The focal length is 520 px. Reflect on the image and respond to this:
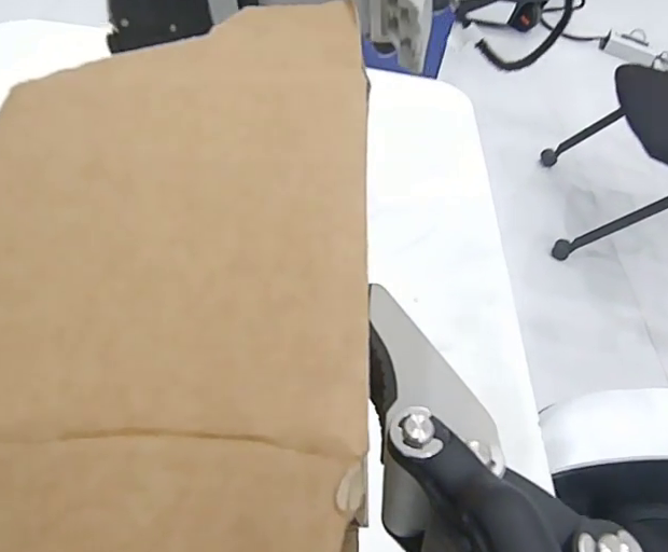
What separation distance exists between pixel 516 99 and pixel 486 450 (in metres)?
2.176

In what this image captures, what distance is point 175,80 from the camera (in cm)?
11.5

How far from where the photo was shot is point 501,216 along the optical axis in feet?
5.142

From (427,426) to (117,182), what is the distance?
68 mm

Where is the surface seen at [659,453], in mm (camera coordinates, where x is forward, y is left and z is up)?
(730, -487, -264)

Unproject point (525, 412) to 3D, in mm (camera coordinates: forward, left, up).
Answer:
(387, -147, -105)

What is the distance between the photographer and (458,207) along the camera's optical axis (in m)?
0.528

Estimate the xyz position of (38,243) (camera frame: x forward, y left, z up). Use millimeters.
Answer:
(84, 48, 5)

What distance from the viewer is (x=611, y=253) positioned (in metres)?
1.528

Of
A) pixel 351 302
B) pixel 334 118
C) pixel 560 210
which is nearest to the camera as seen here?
pixel 351 302

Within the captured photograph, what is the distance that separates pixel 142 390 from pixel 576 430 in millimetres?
831

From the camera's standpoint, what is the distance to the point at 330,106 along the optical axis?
11.1 cm

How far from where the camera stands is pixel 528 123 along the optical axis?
6.287ft

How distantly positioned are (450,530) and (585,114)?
7.500 ft

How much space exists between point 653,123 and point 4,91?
1.356m

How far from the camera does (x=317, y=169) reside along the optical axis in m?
0.098

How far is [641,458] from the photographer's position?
0.725 metres

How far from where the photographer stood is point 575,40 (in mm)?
2432

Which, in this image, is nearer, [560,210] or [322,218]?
[322,218]

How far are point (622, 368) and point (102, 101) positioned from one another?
56.35 inches

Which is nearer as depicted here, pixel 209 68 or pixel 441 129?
pixel 209 68

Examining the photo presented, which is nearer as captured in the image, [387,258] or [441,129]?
[387,258]

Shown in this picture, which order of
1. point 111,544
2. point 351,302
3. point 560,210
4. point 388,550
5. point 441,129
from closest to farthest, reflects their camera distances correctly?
point 111,544, point 351,302, point 388,550, point 441,129, point 560,210
